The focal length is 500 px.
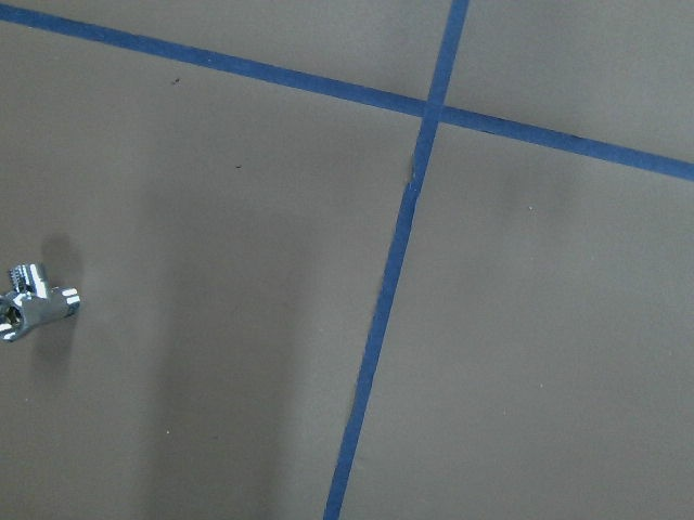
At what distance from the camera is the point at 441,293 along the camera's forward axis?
0.317 m

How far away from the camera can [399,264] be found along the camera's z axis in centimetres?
31.7

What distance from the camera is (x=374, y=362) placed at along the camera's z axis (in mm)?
323

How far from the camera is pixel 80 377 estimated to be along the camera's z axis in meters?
0.333

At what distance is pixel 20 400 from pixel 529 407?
0.337m

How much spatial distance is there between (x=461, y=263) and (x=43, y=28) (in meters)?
0.301

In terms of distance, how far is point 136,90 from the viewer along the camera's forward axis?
1.031 feet

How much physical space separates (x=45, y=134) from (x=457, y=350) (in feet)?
0.974

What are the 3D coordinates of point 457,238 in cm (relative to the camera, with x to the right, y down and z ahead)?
(6.8, -1.2, 31.4)

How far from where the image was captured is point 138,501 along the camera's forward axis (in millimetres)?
339

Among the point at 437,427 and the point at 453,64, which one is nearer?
the point at 453,64

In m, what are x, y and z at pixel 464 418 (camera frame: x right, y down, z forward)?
(0.075, 0.104, 0.324)

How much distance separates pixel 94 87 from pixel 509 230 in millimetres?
275

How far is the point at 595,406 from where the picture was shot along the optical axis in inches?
12.58

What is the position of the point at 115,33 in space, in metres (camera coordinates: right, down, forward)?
(-0.145, -0.140, 0.311)

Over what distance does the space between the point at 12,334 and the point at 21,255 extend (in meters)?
0.074

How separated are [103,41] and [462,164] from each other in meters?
0.236

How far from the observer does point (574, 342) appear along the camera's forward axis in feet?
1.038

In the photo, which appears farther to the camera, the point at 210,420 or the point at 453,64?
the point at 210,420

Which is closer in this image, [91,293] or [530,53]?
[530,53]

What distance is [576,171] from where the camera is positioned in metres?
0.307
